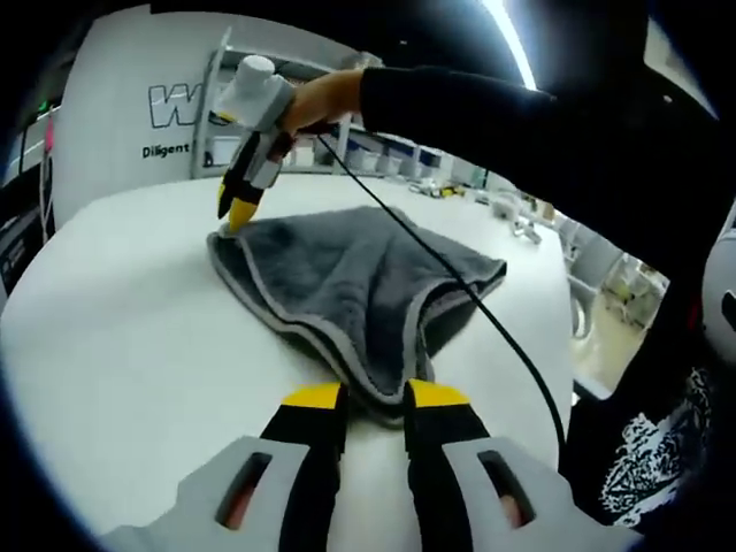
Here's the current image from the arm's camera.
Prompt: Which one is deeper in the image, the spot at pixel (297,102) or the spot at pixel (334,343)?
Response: spot at pixel (297,102)

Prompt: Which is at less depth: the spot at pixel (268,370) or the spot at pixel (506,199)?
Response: spot at pixel (268,370)

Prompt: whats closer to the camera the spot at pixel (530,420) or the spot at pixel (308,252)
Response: spot at pixel (530,420)

